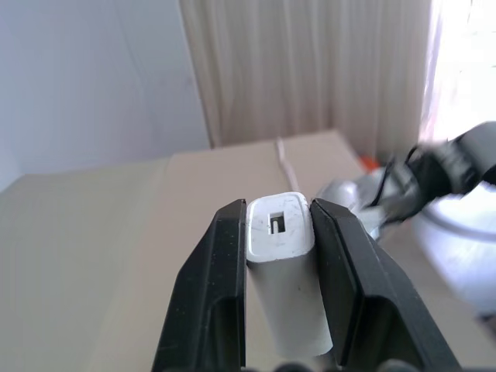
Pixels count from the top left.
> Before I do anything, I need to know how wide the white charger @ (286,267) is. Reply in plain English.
Measured across, the white charger @ (286,267) comes to 1.8 cm.
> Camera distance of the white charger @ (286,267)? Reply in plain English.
Relative to the camera, the white charger @ (286,267) sits at a depth of 8.2 cm.
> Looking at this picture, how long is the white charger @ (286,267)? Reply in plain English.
The overall length of the white charger @ (286,267) works out to 5.4 cm.
